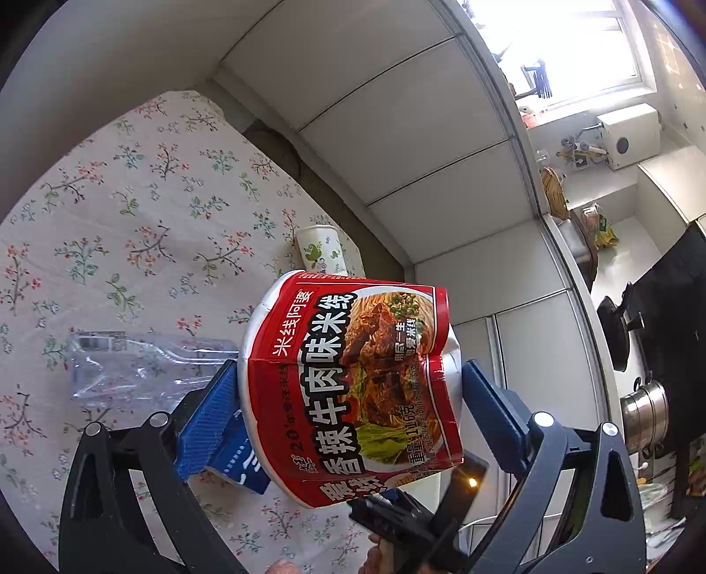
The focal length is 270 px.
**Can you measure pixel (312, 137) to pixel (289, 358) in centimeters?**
92.9cm.

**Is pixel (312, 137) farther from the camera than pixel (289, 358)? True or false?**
True.

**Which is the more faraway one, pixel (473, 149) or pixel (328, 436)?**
Pixel (473, 149).

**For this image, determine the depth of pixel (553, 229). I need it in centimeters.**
85.6cm.

